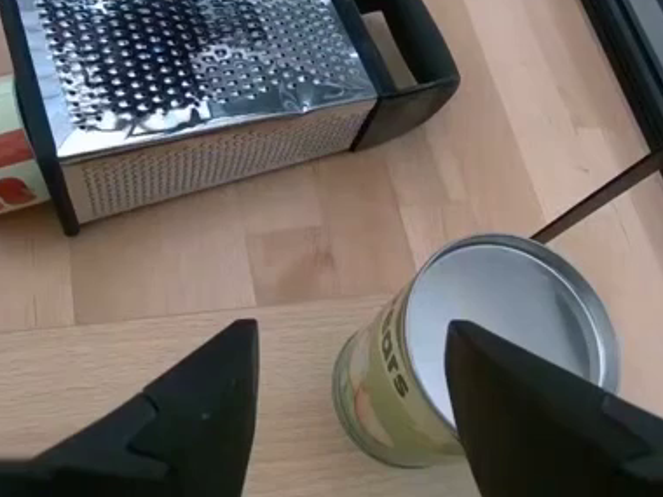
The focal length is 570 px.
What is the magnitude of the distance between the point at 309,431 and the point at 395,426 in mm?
64

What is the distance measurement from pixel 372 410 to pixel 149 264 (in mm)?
157

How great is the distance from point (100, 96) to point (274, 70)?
0.288 feet

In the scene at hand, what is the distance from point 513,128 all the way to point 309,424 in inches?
9.90

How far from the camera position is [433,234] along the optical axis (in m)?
0.34

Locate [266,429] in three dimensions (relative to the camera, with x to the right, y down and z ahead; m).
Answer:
(-0.028, 0.077, 0.238)

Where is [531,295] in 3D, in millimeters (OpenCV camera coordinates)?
(61, 14, 177)

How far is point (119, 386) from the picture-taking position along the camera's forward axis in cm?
23.2

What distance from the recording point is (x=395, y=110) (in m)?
0.33

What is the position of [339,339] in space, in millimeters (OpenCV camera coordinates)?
(3, 42, 260)

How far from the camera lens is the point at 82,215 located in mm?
278

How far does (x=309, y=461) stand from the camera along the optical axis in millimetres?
237

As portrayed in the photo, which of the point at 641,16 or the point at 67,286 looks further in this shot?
the point at 641,16

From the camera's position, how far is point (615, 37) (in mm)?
423

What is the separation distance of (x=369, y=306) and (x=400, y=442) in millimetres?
84

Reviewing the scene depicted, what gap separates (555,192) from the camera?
37.5 centimetres

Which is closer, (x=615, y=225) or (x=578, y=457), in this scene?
(x=578, y=457)

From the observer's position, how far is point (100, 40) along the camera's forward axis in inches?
10.32

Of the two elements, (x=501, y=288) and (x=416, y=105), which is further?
(x=416, y=105)

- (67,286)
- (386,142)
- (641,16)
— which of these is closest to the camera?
(67,286)

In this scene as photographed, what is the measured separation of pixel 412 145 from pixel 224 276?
0.487 feet

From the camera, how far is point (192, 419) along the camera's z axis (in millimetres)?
65

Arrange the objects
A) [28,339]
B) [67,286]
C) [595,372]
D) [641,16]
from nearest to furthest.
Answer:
[595,372] < [28,339] < [67,286] < [641,16]
